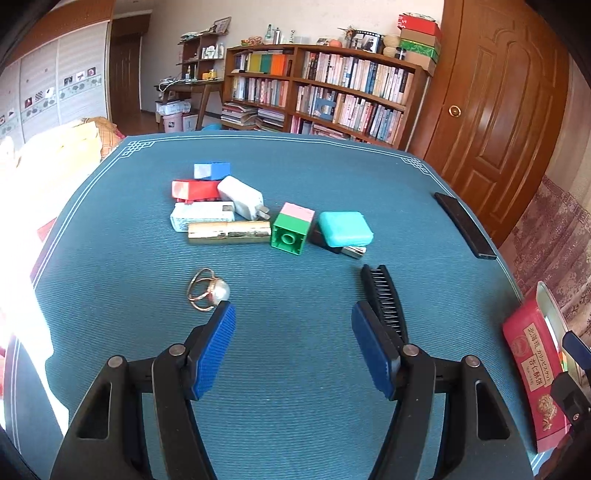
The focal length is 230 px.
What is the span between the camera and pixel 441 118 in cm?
94.3

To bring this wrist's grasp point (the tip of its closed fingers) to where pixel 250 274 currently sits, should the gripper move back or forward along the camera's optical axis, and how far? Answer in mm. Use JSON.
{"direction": "forward", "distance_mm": 74}

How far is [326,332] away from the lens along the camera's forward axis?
0.581 feet

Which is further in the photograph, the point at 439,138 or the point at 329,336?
the point at 439,138

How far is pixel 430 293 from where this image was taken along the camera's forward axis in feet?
0.71

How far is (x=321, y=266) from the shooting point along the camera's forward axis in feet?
0.74

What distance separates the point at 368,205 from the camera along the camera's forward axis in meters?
0.31

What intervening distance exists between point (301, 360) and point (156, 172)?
1.103 feet

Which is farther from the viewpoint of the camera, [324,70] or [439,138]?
[324,70]

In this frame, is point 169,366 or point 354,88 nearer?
point 169,366

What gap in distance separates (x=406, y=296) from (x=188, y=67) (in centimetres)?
303.4

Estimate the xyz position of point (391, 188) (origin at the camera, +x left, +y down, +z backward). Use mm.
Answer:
(-177, -104, -366)

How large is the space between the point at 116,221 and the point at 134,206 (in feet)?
0.11

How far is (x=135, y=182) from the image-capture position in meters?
0.28

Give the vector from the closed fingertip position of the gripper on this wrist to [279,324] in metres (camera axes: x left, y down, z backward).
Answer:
(0.010, 0.028, -0.046)

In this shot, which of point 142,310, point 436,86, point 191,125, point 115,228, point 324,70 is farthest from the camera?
point 191,125

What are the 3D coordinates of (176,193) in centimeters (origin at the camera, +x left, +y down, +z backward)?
(12.4, -5.7, -21.7)

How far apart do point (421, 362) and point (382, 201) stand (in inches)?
11.92

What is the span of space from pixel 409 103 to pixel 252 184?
1102mm

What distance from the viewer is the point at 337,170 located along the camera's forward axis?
1.224ft

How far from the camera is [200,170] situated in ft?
0.77

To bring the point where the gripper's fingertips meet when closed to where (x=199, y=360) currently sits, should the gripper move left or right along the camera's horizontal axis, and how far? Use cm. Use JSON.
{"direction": "left", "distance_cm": 3.3}

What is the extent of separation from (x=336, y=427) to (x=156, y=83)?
15.485 feet

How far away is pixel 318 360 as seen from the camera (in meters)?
0.16

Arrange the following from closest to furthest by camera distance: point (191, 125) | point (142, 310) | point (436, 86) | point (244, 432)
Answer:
point (244, 432), point (142, 310), point (436, 86), point (191, 125)

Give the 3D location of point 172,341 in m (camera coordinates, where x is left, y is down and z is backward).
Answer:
(0.093, 0.074, -0.148)

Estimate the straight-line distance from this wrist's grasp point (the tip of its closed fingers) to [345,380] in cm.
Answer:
8.2
